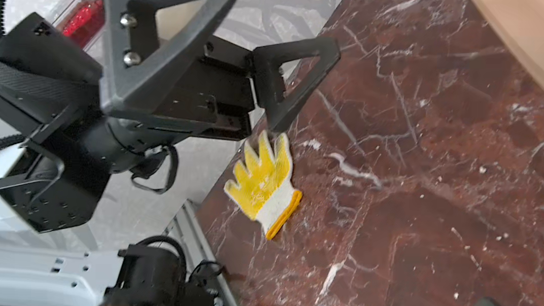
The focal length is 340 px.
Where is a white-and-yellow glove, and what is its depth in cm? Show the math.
Position in the image: (261, 191)
Opposite edges: (239, 207), (292, 159)
Size in pixels = √((292 − 239)² + (207 − 159)²) = 72 px
True size ≈ 12.3 cm
Distance from the camera = focal length × true size ÷ size in pixels = 340 × 12.3 ÷ 72 = 58.1 cm
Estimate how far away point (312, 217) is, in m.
0.464
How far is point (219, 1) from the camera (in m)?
0.158
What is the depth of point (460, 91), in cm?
40.8
